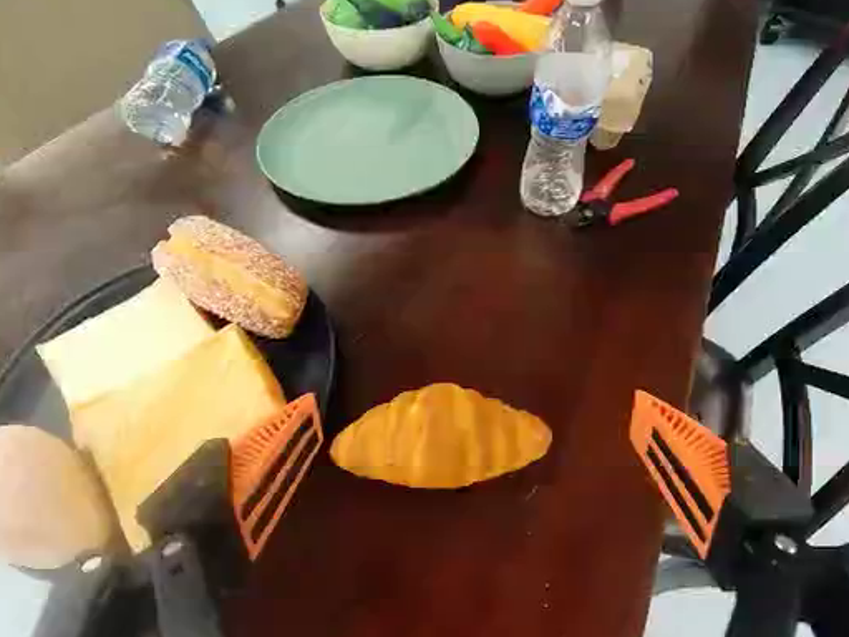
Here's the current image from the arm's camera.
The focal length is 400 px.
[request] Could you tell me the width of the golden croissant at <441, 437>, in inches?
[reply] Approximately 2.5 inches.
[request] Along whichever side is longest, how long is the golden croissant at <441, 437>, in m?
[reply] Approximately 0.140 metres.
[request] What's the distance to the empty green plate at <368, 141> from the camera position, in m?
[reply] Approximately 0.474 metres.
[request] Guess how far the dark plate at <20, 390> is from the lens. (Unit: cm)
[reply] Approximately 28.6 centimetres.
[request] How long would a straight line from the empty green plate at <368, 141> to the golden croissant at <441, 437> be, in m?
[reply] Approximately 0.383 metres.
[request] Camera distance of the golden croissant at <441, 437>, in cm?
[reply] Approximately 24.3 centimetres.
